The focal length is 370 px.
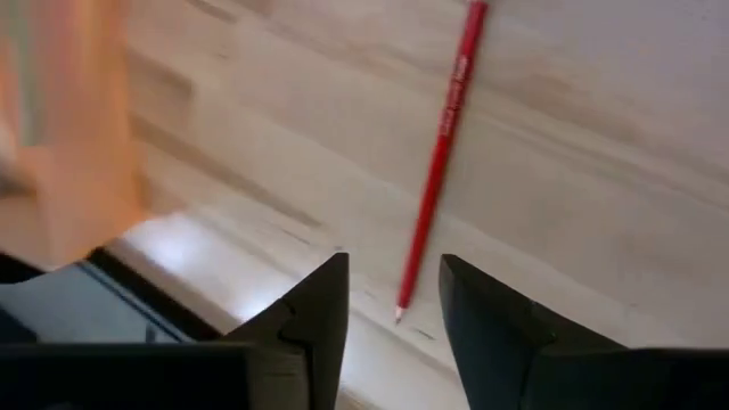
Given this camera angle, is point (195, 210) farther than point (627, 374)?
Yes

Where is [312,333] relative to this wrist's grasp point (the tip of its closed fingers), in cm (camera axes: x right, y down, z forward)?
(-1.9, 0.2, -4.8)

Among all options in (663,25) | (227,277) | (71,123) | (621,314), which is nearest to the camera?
(663,25)

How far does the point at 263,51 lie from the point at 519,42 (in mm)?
134

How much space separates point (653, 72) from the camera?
0.141 metres

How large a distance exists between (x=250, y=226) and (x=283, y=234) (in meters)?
0.027

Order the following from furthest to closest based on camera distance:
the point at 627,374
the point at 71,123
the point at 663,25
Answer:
the point at 71,123 → the point at 663,25 → the point at 627,374

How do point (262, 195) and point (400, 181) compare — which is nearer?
point (400, 181)

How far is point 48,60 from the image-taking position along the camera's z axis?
213mm

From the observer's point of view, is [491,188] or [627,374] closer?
[627,374]

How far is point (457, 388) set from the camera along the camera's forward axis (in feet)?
0.730

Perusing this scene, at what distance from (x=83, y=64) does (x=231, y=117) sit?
100mm

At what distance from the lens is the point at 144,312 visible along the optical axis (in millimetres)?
308

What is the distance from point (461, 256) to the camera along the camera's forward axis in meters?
0.195

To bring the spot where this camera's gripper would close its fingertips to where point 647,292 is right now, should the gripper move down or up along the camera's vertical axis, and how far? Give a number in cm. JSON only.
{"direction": "down", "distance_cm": 1.9}

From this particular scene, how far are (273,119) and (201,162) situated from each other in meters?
0.071

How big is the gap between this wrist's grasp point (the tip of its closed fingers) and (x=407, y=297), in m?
0.112

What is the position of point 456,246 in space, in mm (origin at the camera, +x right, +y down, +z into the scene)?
(47, 20, 195)

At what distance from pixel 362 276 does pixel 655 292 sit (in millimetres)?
146

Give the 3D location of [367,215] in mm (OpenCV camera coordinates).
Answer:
(0, 4, 211)

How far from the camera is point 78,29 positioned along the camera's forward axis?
22.3 cm

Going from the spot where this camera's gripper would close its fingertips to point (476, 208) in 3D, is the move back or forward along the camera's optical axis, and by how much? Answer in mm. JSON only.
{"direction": "forward", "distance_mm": 75}

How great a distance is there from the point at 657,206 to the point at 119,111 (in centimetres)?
32.0

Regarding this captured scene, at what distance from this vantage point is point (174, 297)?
312mm

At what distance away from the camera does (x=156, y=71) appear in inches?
9.58

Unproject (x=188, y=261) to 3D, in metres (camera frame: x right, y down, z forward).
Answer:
(-0.141, 0.042, 0.290)

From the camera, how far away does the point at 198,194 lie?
26.2 centimetres
